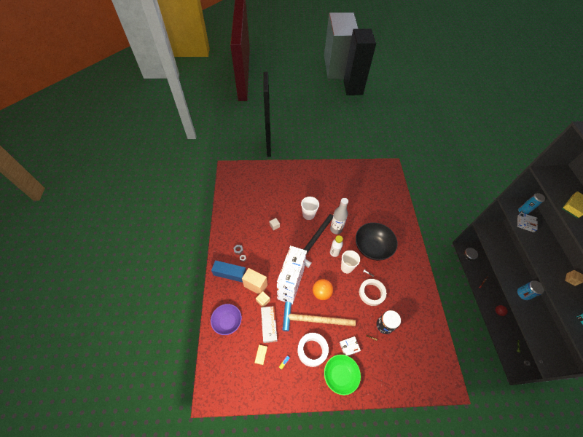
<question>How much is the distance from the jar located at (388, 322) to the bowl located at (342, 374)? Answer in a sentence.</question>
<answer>The actual distance between the jar located at (388, 322) and the bowl located at (342, 374) is close to 0.26m.</answer>
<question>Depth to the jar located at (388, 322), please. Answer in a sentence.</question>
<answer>Along the camera's viewing axis, the jar located at (388, 322) is 1.18m out.</answer>
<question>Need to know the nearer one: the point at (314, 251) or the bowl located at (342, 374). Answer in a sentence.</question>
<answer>When the point at (314, 251) and the bowl located at (342, 374) are compared by distance to the camera, the closer is the bowl located at (342, 374).</answer>
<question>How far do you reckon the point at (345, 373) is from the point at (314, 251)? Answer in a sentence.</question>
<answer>The straight-line distance between the point at (345, 373) and the point at (314, 251) is 0.51m.</answer>
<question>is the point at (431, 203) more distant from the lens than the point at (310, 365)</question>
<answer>yes</answer>
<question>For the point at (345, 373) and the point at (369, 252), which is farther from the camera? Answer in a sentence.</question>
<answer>Of the point at (345, 373) and the point at (369, 252), the one with the larger depth is the point at (369, 252).</answer>
